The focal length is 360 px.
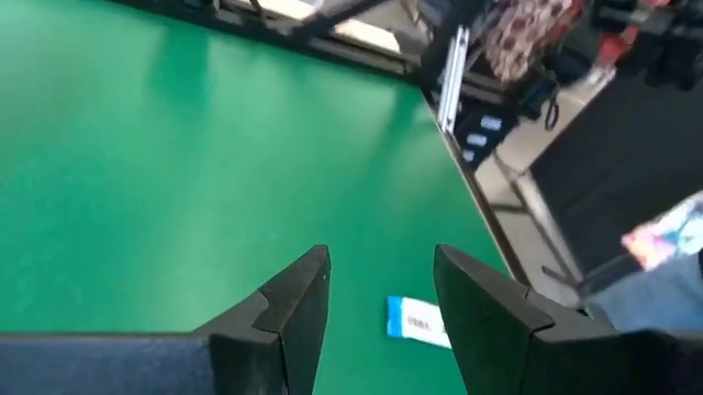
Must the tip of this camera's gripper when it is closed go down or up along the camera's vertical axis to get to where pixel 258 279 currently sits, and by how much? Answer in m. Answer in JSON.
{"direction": "down", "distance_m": 0.040}

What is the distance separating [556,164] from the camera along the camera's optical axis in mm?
2157

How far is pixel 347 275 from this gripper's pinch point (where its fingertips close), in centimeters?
19.7

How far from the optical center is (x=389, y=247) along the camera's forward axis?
340 mm

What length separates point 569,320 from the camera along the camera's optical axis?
0.061 m

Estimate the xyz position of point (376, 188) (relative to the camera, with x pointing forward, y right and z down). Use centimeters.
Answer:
(38.7, 2.4, -1.4)

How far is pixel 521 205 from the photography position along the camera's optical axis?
219.2 centimetres

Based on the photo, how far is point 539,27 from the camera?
2.219 meters

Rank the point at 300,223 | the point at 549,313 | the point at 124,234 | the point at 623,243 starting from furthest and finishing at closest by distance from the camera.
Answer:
1. the point at 623,243
2. the point at 300,223
3. the point at 124,234
4. the point at 549,313

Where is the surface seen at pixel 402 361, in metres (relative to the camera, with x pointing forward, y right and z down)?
(0.271, 0.037, 0.123)

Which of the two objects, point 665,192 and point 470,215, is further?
point 665,192

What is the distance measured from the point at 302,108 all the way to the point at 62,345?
413mm

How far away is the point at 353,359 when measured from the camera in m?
0.257

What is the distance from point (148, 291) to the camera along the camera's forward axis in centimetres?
23.1

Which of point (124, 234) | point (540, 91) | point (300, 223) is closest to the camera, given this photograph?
point (124, 234)

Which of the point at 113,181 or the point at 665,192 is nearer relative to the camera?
the point at 113,181

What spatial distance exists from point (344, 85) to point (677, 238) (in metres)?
1.730

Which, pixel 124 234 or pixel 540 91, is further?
pixel 540 91

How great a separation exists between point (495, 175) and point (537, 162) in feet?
0.914

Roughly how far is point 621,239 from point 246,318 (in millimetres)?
2143

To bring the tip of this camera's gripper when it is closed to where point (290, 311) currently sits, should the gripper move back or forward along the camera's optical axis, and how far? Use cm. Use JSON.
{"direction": "back", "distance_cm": 4.5}

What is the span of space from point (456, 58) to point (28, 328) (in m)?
0.555

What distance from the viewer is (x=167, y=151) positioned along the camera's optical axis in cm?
30.8

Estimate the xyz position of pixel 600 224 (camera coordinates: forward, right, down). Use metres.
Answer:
(1.841, 1.287, 0.124)

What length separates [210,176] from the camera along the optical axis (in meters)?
0.310

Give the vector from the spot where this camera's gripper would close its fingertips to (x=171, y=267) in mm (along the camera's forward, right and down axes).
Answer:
(137, -137, 27)

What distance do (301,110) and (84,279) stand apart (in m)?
0.278
